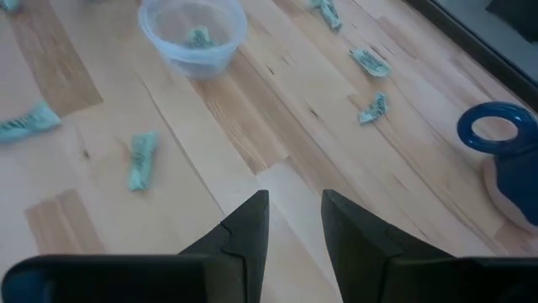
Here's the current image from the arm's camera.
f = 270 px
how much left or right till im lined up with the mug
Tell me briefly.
I'd say 9.5 inches right.
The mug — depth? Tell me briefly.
Estimated at 11.1 inches.
